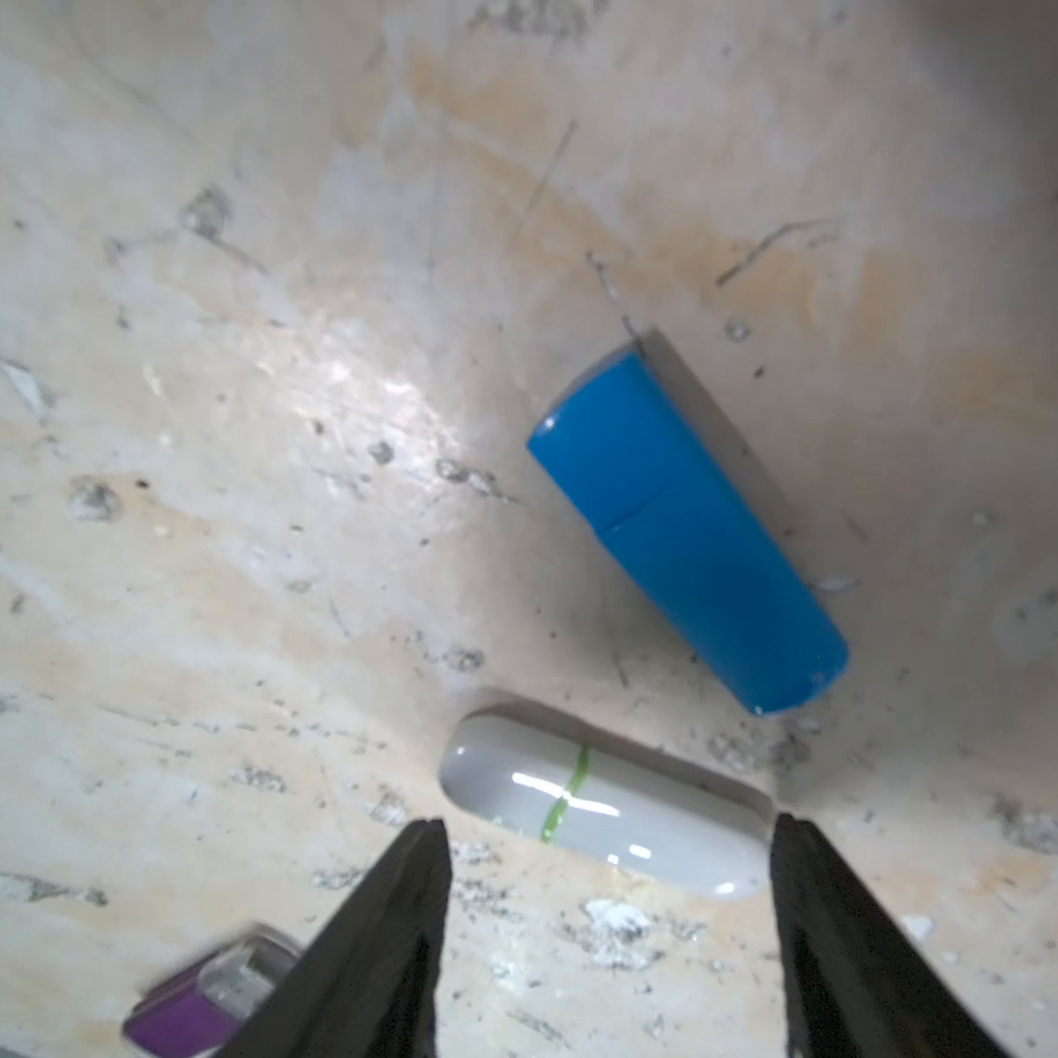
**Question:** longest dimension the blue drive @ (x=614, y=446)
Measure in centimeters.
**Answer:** Approx. 5.1 cm.

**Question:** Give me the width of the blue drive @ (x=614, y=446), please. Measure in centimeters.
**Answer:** Approx. 1.6 cm.

